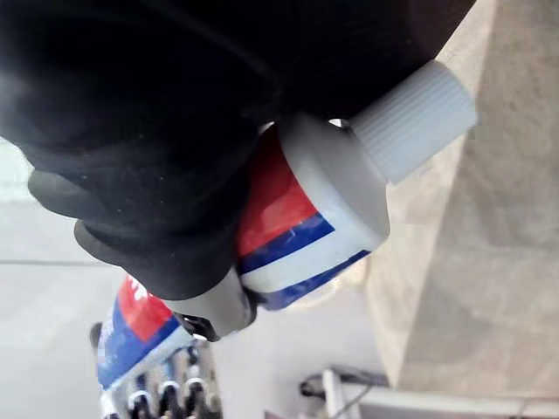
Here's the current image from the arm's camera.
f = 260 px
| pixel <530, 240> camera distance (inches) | 6 |
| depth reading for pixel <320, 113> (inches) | 3 |
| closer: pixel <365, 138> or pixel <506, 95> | pixel <365, 138> |
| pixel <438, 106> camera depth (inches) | 3 |
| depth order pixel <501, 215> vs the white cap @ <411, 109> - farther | pixel <501, 215> |
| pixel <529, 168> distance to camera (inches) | 5 |
